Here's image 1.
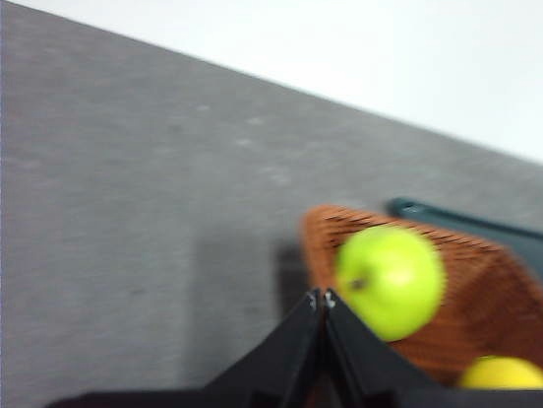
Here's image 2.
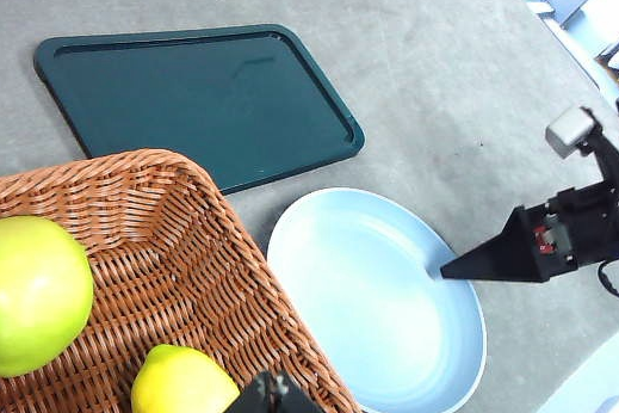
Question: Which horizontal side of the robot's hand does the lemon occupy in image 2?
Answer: left

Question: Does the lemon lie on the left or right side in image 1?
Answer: right

